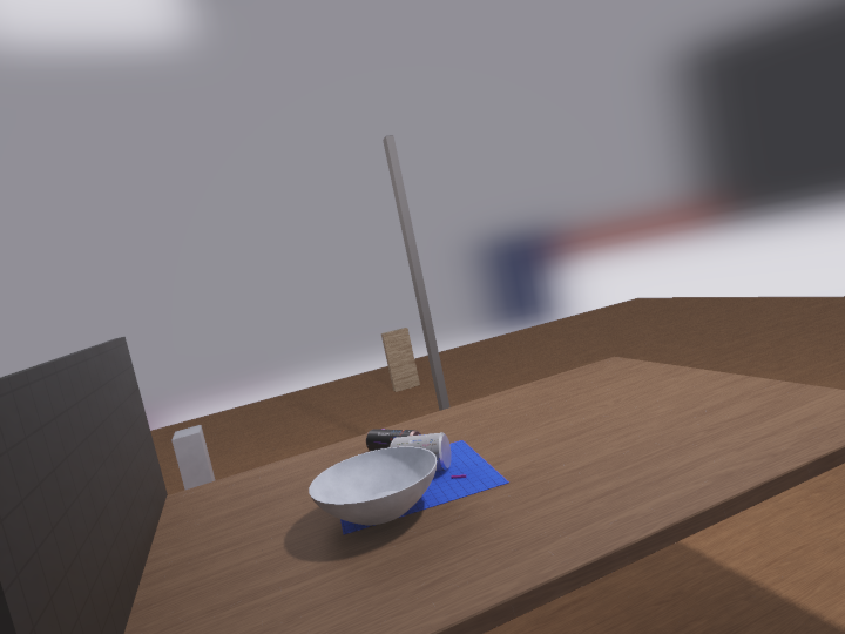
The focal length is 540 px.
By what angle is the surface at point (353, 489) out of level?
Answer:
42°
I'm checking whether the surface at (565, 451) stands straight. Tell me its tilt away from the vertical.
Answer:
90°
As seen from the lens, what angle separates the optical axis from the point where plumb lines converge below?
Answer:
84°
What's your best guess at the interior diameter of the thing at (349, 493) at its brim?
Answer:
22.5 cm
